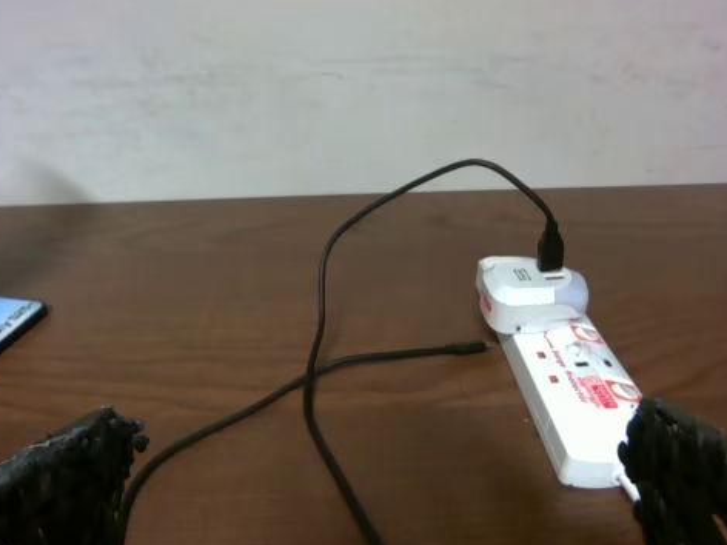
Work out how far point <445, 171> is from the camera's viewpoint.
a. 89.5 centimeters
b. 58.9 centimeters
b. 58.9 centimeters

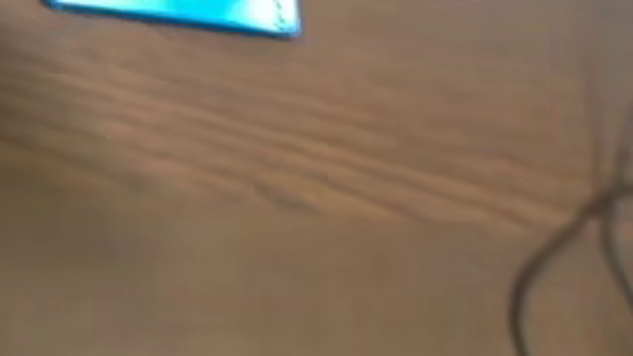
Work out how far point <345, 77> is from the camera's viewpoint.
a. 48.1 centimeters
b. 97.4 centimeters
a. 48.1 centimeters

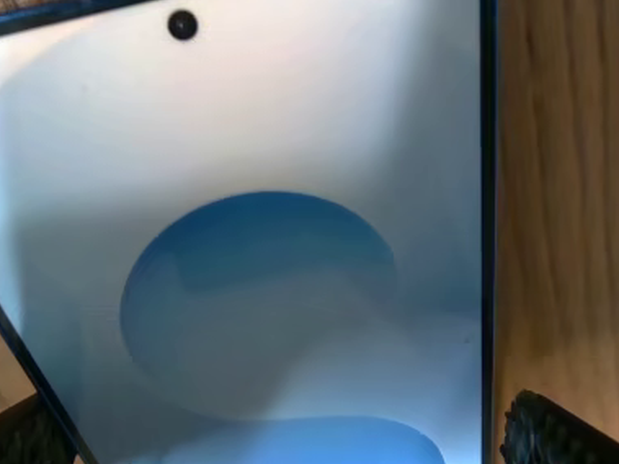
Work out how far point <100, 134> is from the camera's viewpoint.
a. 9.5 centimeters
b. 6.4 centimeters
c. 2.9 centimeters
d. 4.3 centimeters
b. 6.4 centimeters

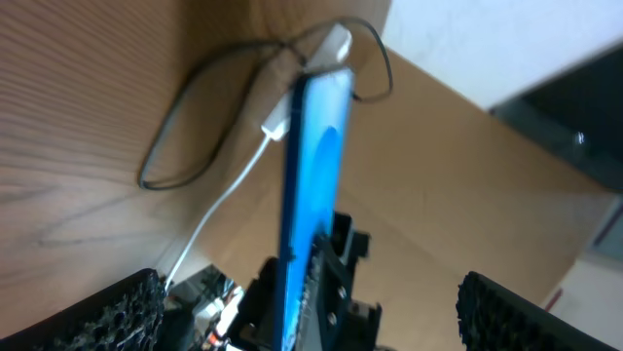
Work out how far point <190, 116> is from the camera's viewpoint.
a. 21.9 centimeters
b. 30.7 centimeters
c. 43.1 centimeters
b. 30.7 centimeters

